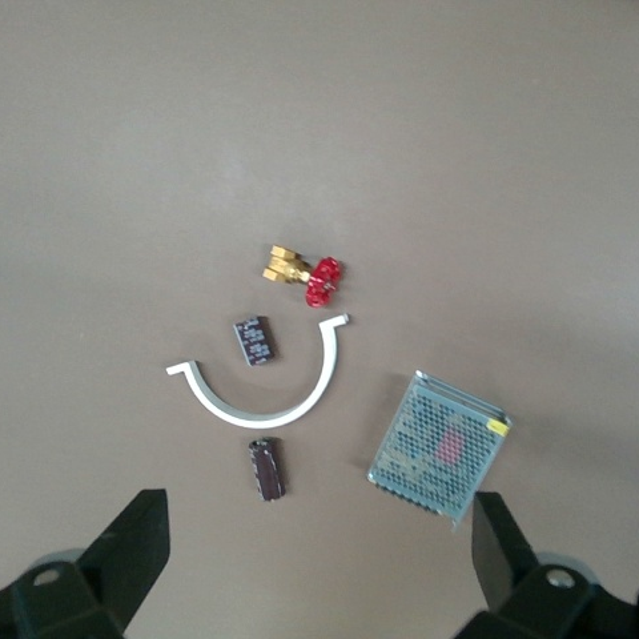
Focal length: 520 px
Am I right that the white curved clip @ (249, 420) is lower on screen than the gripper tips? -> no
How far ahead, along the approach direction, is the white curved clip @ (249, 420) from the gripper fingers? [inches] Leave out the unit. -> 14.8
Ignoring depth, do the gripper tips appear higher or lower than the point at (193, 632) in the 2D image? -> higher
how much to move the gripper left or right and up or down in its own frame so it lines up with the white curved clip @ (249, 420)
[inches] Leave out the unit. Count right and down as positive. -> [-3.9, 2.8]
